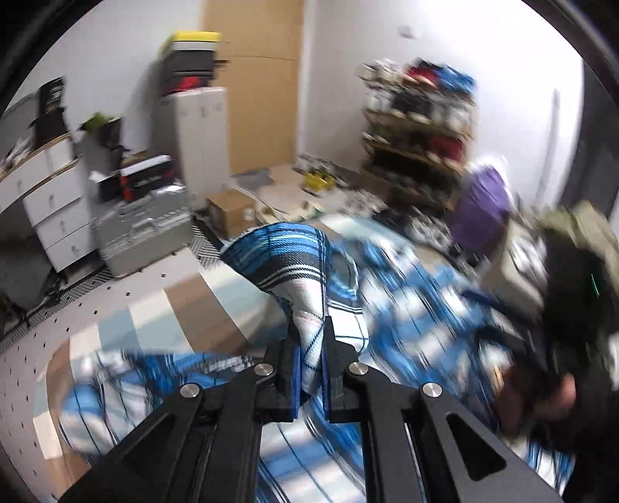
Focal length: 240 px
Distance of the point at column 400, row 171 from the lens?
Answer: 49.9 inches
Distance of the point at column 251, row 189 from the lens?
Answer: 53.0 inches
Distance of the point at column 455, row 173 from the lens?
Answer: 40.3 inches
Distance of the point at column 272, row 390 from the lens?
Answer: 2.9 inches
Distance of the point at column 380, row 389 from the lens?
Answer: 2.6 inches
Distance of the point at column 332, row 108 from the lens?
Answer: 59.0 inches
